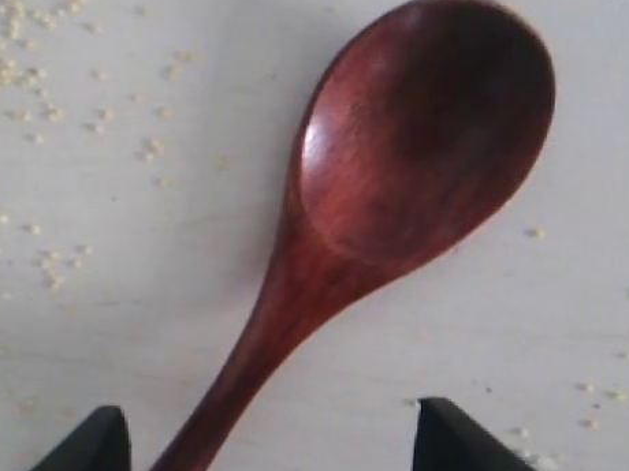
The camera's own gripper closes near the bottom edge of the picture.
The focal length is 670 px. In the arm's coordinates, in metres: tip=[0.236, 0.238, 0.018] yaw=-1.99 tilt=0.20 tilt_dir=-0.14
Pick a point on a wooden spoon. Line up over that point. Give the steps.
Wooden spoon: at (424, 130)
Where the gripper would land: (272, 401)
Error right in the picture ≈ 0.028 m
Error up in the picture ≈ 0.057 m
Picture right, in the arm's axes = (cos(yaw), sin(yaw)) = (cos(-1.99), sin(-1.99)) = (-0.407, -0.913)
Picture up, in the arm's axes = (-sin(yaw), cos(yaw)) = (0.913, -0.407)
Move = error right · picture right + error up · picture up = 0.028 · (-0.407, -0.913) + 0.057 · (0.913, -0.407) = (0.041, -0.049) m
New position = tip + move = (0.236, 0.238) + (0.041, -0.049) = (0.277, 0.189) m
Distance to move = √(0.041² + (-0.049)²) = 0.064 m
Lined up before the move (within 0.02 m)? 0.064 ≥ 0.02, so no
